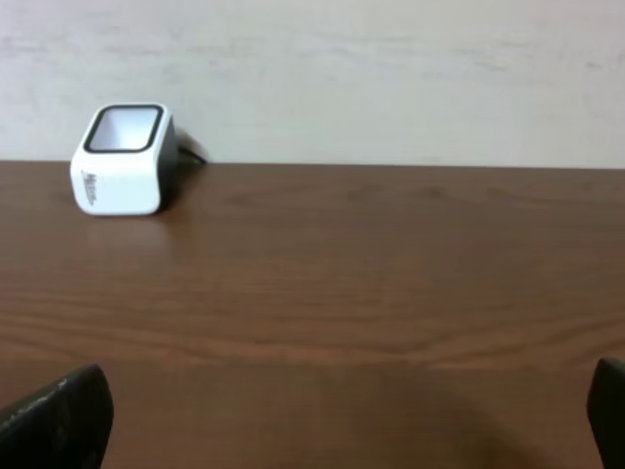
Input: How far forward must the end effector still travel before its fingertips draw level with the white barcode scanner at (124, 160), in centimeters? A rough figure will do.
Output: 37
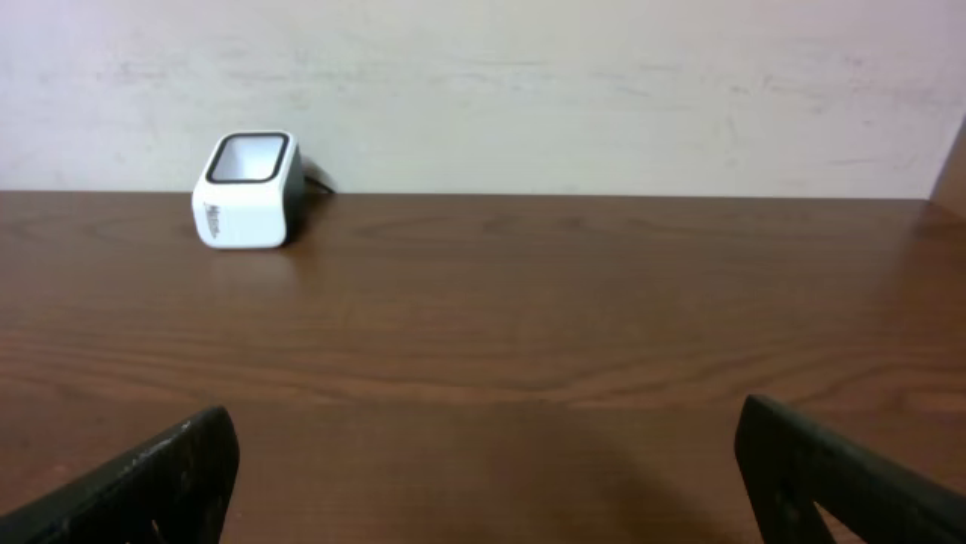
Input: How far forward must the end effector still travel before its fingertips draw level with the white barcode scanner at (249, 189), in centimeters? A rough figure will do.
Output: 37
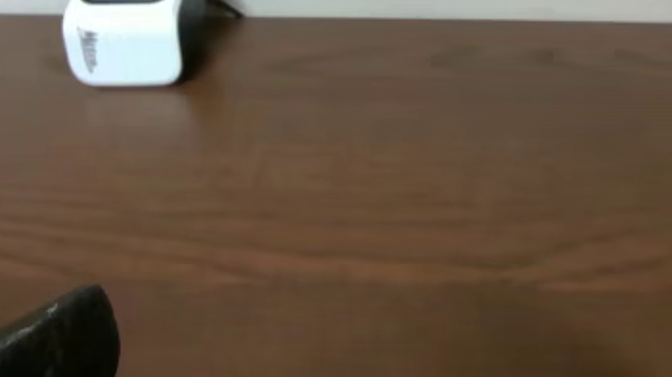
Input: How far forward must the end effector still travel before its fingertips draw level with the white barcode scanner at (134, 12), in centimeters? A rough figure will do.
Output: 37
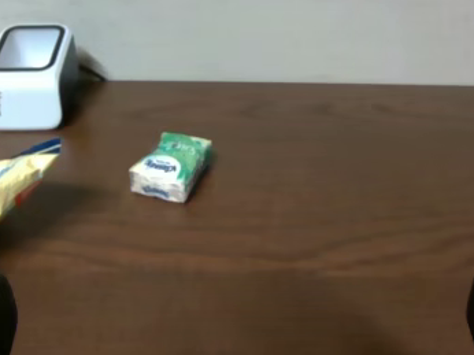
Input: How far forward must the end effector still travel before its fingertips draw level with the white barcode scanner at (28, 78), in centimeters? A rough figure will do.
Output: 37
